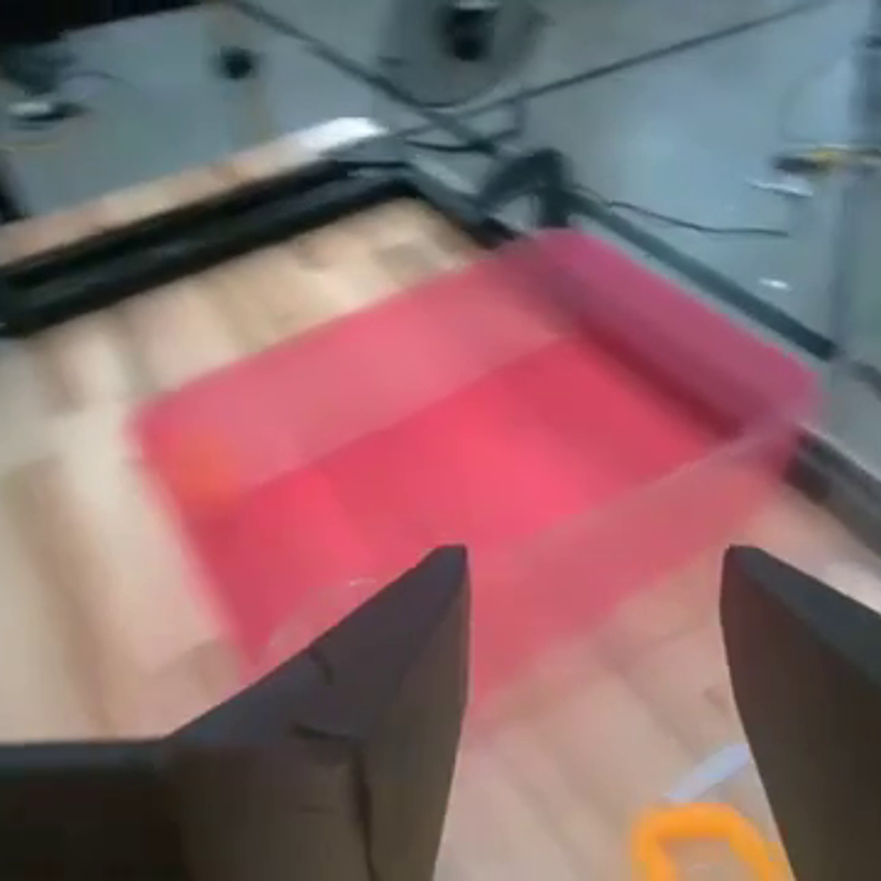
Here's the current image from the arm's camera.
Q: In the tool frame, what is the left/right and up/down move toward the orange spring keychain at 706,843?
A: It's 5.0 cm right and 16.2 cm down.
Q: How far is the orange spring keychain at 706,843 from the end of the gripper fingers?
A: Something like 20.0 cm.
